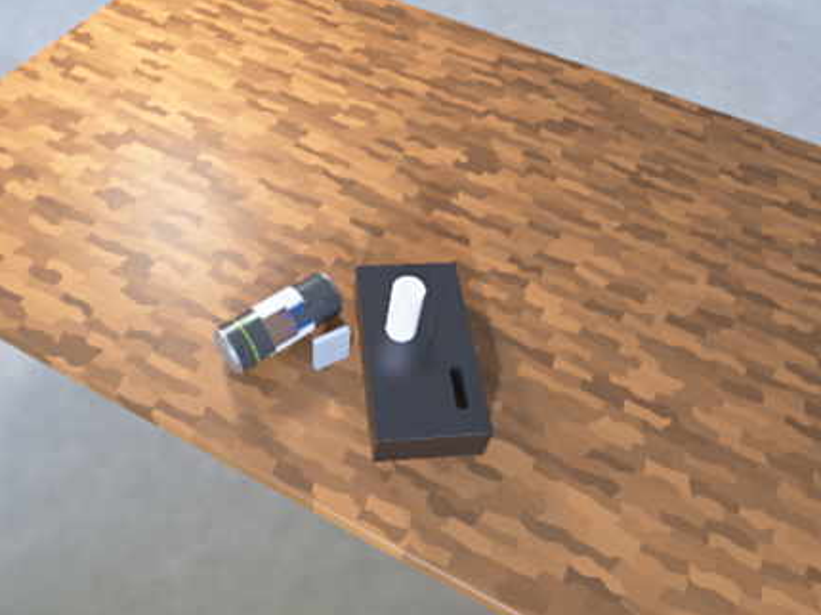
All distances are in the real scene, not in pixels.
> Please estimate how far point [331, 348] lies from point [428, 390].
~11.2 centimetres.
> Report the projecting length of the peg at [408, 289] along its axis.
~6.7 centimetres.
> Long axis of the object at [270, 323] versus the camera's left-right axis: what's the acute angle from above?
~40 degrees.
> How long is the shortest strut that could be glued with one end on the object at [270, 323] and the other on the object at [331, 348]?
~2.6 centimetres.
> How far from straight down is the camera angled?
~36 degrees.
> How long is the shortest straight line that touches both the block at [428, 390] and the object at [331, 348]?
~1.3 centimetres.
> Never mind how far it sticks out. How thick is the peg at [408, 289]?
~2.9 centimetres.
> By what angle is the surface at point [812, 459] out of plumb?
~90 degrees.
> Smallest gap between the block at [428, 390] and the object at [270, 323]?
~1.6 centimetres.
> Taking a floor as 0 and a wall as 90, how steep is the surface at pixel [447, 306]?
~0 degrees.
